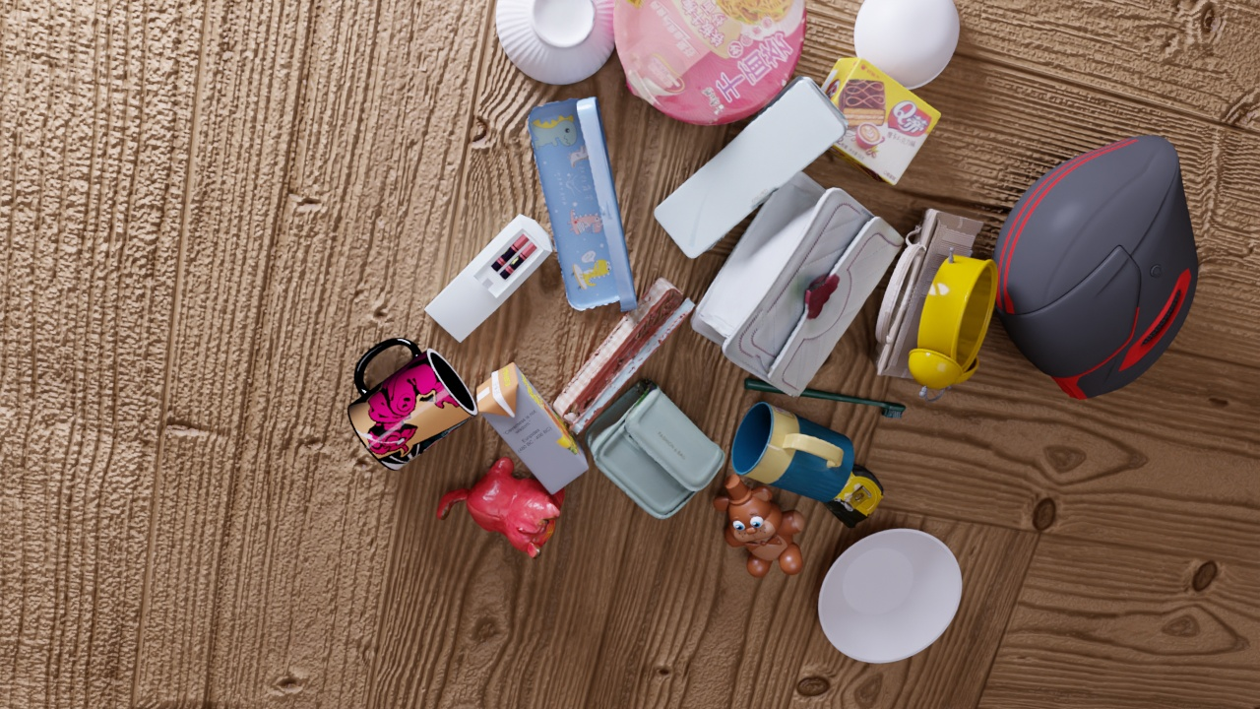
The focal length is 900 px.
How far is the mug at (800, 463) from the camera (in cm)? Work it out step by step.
Edge pixels: (735, 432), (848, 478)
Physical size ≈ 13.0 cm
Apparent size = √((848 − 735)² + (478 − 432)²) = 122 px
Distance from the camera = focal length × physical size ÷ apparent size = 900 × 13.0 ÷ 122 = 95.9 cm
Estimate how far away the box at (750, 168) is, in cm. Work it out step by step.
Edge pixels: (671, 239), (828, 99)
Physical size ≈ 20.4 cm
Apparent size = √((828 − 671)² + (239 − 99)²) = 210 px
Distance from the camera = focal length × physical size ÷ apparent size = 900 × 20.4 ÷ 210 = 87.4 cm
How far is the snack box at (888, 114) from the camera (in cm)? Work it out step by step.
Edge pixels: (821, 86), (918, 151)
Physical size ≈ 11.6 cm
Apparent size = √((918 − 821)² + (151 − 86)²) = 117 px
Distance from the camera = focal length × physical size ÷ apparent size = 900 × 11.6 ÷ 117 = 89.2 cm
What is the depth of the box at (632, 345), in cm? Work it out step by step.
Edge pixels: (679, 290), (565, 422)
Physical size ≈ 18.2 cm
Apparent size = √((679 − 565)² + (422 − 290)²) = 174 px
Distance from the camera = focal length × physical size ÷ apparent size = 900 × 18.2 ÷ 174 = 94.1 cm
